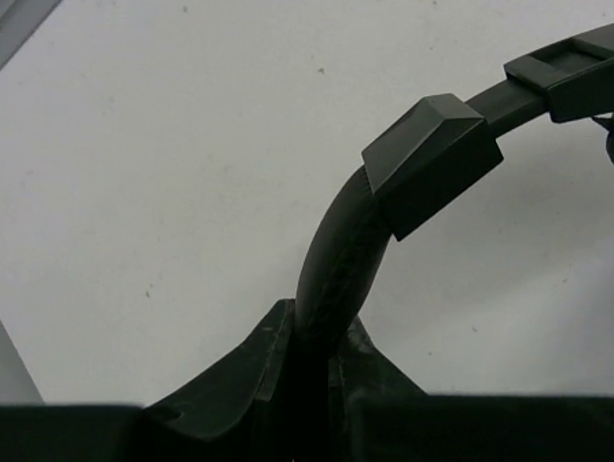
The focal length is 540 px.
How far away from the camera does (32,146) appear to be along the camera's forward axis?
43.4cm

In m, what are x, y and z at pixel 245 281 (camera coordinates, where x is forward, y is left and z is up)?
(0.368, 0.043, -0.034)

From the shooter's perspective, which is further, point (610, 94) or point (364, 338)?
point (364, 338)

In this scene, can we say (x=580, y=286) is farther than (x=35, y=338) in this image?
No

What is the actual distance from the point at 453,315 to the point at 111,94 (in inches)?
11.20

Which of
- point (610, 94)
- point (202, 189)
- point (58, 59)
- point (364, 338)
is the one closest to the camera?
point (610, 94)

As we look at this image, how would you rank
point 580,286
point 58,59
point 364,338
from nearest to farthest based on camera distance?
point 364,338
point 580,286
point 58,59

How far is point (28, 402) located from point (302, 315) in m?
0.485

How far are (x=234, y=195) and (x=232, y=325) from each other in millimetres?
90

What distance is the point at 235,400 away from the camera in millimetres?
82

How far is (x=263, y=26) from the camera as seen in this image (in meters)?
0.342

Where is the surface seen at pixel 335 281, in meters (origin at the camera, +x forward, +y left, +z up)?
(0.103, -0.005, -0.009)

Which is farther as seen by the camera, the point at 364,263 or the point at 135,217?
the point at 135,217

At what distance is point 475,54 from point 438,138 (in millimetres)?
224

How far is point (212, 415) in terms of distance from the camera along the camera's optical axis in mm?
74

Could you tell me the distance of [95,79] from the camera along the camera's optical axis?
401mm

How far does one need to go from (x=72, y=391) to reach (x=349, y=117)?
1.063ft

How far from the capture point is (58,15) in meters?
0.409

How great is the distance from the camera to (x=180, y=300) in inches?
15.45

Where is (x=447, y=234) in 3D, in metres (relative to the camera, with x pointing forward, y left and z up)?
(0.309, -0.081, -0.002)

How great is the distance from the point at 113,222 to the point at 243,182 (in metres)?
0.118

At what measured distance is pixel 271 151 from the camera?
0.349 m

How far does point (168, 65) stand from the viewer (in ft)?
1.226
